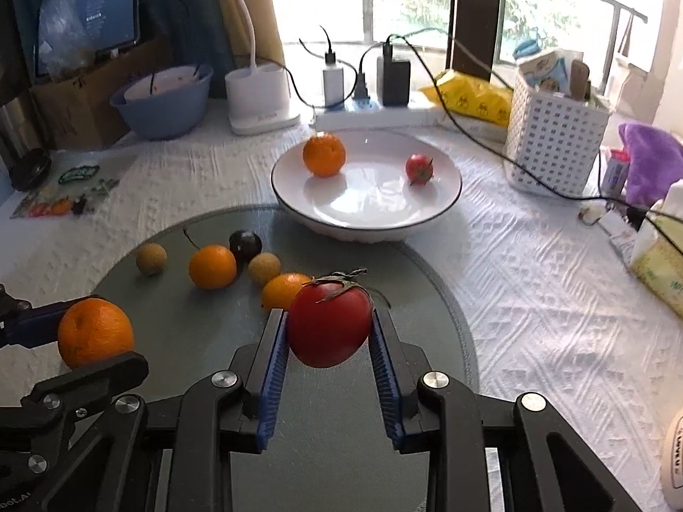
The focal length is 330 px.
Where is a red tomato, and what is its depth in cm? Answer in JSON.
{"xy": [328, 326], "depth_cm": 10.6}
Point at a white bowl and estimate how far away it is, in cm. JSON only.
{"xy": [439, 214], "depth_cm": 24.5}
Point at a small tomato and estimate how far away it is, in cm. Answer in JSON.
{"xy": [418, 168], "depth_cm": 30.7}
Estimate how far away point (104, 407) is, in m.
0.093
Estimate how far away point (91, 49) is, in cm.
39.3
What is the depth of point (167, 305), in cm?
23.3
